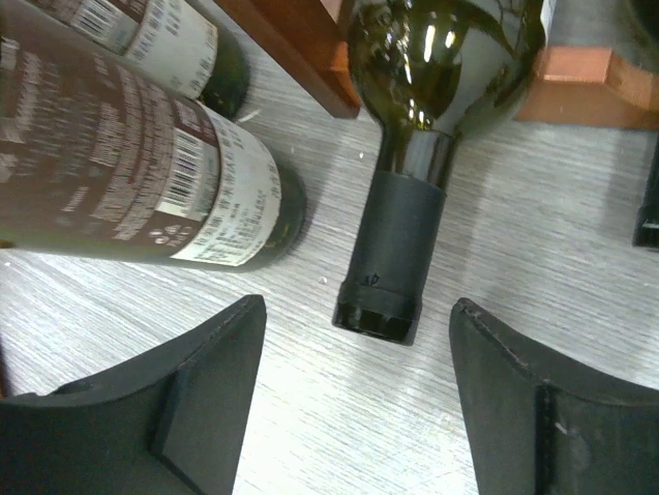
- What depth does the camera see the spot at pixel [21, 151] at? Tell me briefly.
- Its depth is about 11.3 cm.
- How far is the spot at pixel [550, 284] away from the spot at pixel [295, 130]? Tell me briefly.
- About 16.1 cm, straight-line.
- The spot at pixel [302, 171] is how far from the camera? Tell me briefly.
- Roughly 25.8 cm from the viewpoint.
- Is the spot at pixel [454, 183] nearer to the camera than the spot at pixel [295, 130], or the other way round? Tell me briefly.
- The nearer one is the spot at pixel [454, 183].
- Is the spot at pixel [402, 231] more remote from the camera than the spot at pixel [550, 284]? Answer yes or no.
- no
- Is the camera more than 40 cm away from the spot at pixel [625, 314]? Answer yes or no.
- no
